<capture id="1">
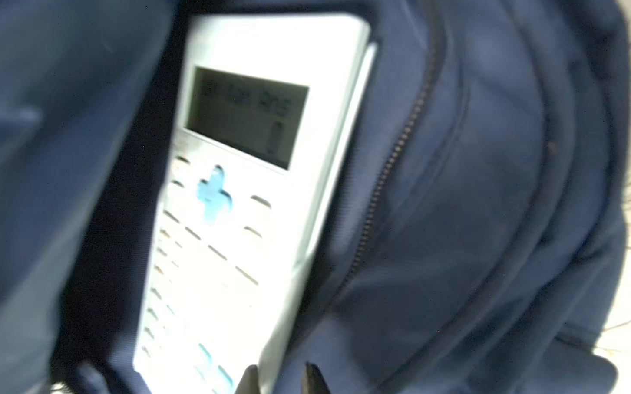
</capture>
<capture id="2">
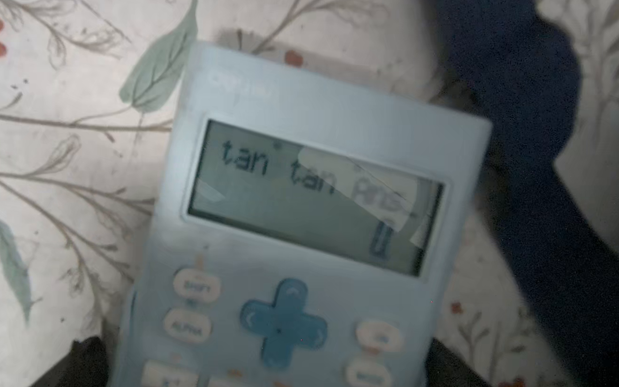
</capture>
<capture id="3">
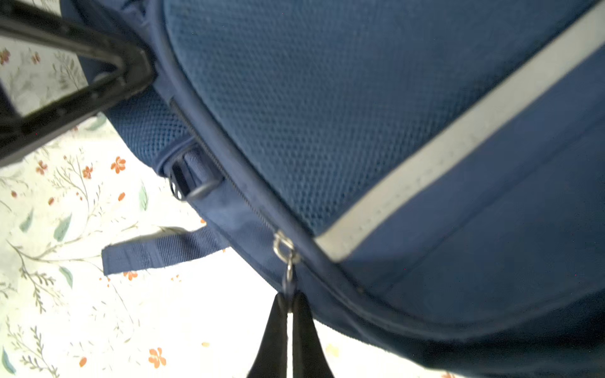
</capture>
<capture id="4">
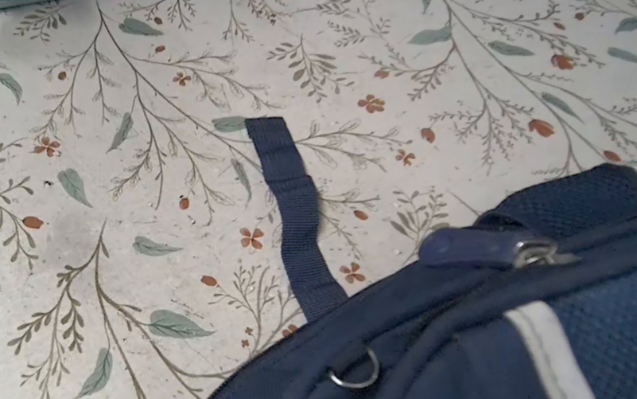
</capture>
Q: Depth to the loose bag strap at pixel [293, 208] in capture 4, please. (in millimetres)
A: 293
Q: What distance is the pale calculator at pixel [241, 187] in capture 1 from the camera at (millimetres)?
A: 108
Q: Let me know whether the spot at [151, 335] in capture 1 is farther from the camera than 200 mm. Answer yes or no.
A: No.
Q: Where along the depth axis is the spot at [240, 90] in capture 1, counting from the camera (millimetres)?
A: 104
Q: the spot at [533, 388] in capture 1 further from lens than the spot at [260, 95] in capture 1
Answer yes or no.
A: Yes.
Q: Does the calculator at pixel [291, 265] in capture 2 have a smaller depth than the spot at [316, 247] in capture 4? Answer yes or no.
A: Yes.
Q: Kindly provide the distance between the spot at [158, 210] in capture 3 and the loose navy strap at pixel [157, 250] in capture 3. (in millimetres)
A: 34
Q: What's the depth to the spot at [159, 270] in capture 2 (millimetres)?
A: 75
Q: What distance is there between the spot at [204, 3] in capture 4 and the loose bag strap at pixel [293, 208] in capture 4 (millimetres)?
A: 203
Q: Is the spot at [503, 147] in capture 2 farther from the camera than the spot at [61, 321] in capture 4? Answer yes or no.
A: No.
